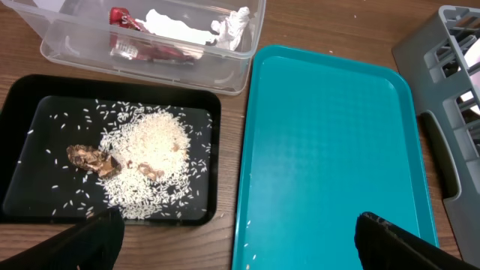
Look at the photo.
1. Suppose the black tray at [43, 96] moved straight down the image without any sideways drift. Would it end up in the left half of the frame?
yes
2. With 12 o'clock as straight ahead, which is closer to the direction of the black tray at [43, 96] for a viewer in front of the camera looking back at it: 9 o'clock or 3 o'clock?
3 o'clock
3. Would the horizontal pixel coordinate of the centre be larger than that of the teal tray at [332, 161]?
no
